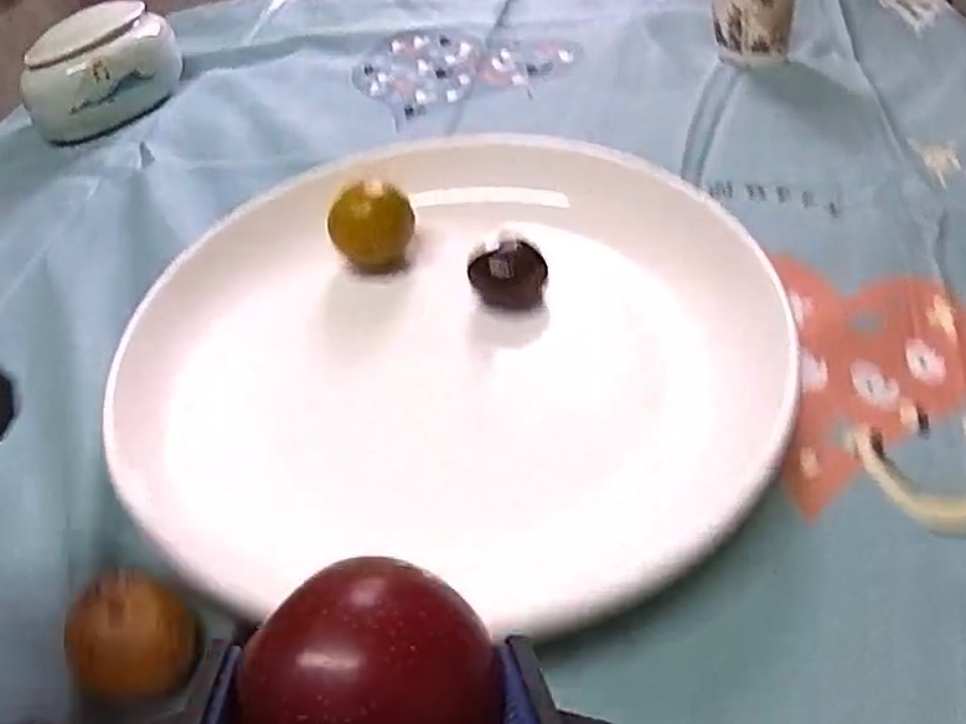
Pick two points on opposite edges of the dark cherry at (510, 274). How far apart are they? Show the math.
Actual span ≈ 3.2 cm
Edges: (468, 274), (547, 274)
Span in pixels = 547 − 468 = 79 px
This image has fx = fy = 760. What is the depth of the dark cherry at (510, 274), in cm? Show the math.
Depth = focal length × actual span / span in pixels = 760 × 3.2 / 79 = 30.8 cm
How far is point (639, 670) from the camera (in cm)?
21.0
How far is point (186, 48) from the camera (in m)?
0.62
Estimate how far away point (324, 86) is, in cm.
50.6
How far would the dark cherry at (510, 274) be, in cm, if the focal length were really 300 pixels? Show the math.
Depth = focal length × actual span / span in pixels = 300 × 3.2 / 79 = 12.2 cm
